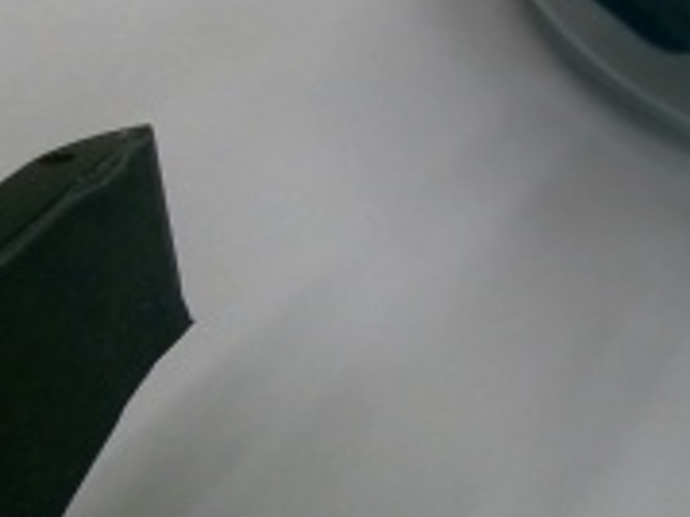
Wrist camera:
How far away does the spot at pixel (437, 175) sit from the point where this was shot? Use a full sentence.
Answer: Judging by eye, the spot at pixel (437, 175) is 155 mm from the camera.
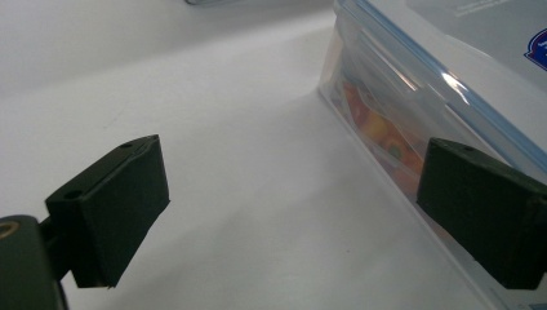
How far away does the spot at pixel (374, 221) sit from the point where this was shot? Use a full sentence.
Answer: Judging by eye, the spot at pixel (374, 221) is 139 mm from the camera.
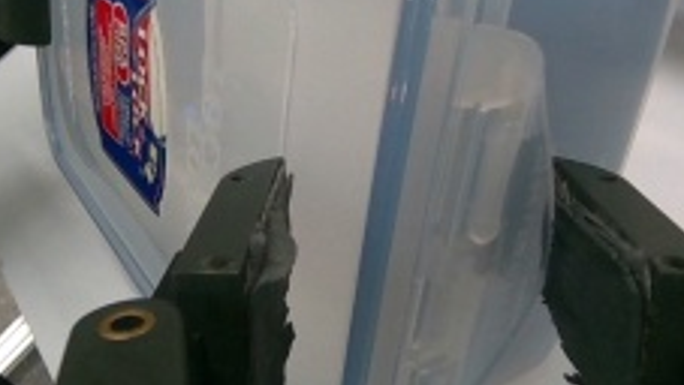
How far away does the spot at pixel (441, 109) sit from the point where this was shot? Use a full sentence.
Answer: Judging by eye, the spot at pixel (441, 109) is 85 mm from the camera.
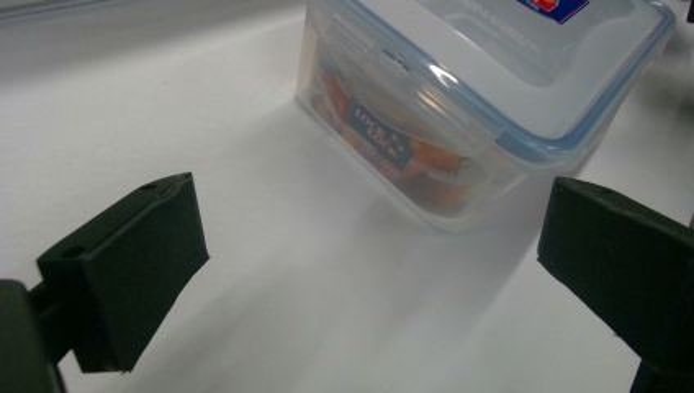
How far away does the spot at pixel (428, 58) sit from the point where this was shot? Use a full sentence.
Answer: Judging by eye, the spot at pixel (428, 58) is 123 mm from the camera.
